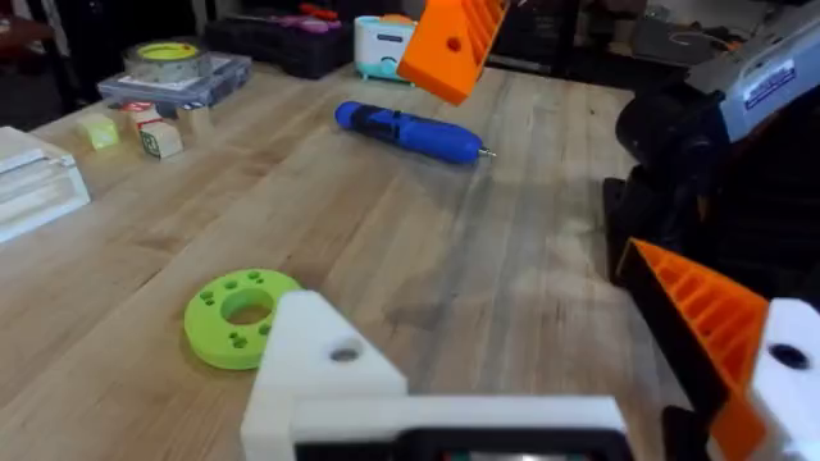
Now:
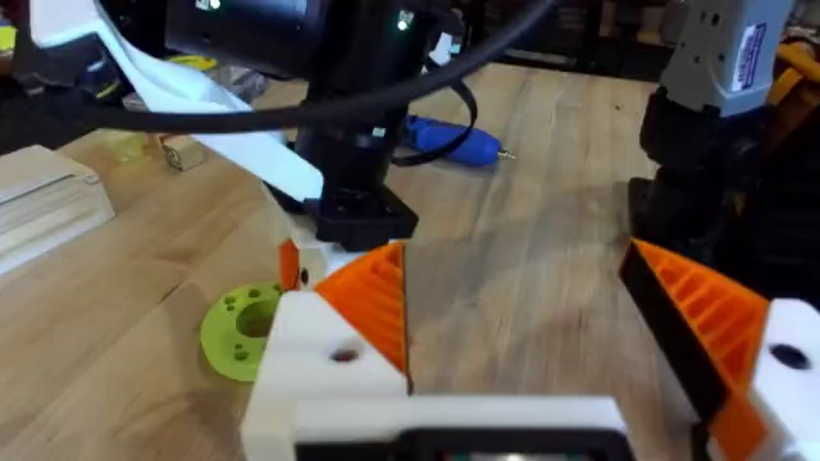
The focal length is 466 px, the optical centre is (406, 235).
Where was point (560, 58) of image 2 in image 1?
[535, 65]
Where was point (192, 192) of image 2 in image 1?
[171, 180]
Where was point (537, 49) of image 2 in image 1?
[513, 55]
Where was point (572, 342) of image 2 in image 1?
[550, 331]
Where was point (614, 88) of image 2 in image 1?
[589, 94]
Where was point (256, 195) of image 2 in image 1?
[237, 185]
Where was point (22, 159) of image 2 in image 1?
out of view
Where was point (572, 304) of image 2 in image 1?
[550, 295]
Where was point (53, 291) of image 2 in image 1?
[25, 275]
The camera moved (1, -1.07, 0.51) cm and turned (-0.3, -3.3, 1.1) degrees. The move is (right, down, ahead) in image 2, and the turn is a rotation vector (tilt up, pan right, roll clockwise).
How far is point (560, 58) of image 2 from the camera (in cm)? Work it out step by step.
Same point in image 1: (535, 65)
Lens distortion: small
Corrected for the turn = (535, 65) rotated by (0.3, 3.3, -1.1) degrees = (561, 56)
Parallax in y = 56 - 58 = -2 px, too small to triangulate
Depth by eye ≈ 172.6 cm
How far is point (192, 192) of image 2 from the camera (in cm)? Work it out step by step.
Same point in image 1: (171, 180)
Lens distortion: small
Corrected for the turn = (171, 180) rotated by (0.3, 3.3, -1.1) degrees = (203, 183)
Parallax in x = 203 - 192 = 11 px
Pixels from centre = 203 - 406 = -203 px
Depth = (focal length · move right - pixels from centre · move ahead) / parallax = (466 · 1 - (-203) · 0.51) / 11 = (466 - (-103.53)) / 11 = 569.53 / 11 = 51.8 cm
